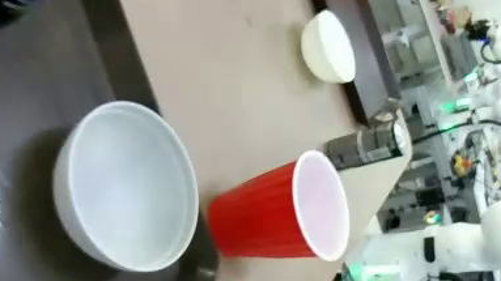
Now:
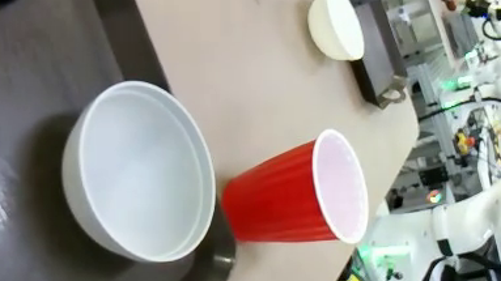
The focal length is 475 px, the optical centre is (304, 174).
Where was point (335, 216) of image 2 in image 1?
[315, 234]
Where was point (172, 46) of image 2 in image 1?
[163, 67]
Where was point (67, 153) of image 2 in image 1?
[57, 167]
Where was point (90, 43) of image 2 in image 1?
[84, 63]
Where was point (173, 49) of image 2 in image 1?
[164, 69]
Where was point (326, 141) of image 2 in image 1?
[307, 162]
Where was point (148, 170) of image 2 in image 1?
[135, 185]
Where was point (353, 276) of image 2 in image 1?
out of view
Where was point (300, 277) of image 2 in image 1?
out of view
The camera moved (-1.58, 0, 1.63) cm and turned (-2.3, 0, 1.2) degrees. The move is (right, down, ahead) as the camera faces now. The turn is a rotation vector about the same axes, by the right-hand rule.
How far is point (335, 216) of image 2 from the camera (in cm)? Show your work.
Same point in image 1: (315, 234)
Lens distortion: small
Without the rotation = (315, 234) rotated by (2.3, 0, -1.2) degrees = (316, 214)
Parallax in x = 316 − 335 = -19 px
Pixels from centre = 316 − 304 = 12 px
Depth = (focal length × move right − pixels from centre × move ahead) / parallax = (475 × (-1.58) − 12 × 1.63) / (-19) = (-750.5 − 19.56) / (-19) = -770.06 / (-19) = 40.5 cm
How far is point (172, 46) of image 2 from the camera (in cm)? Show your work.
Same point in image 1: (163, 67)
Lens distortion: too large to triangulate
Estimated depth ≈ 39.5 cm
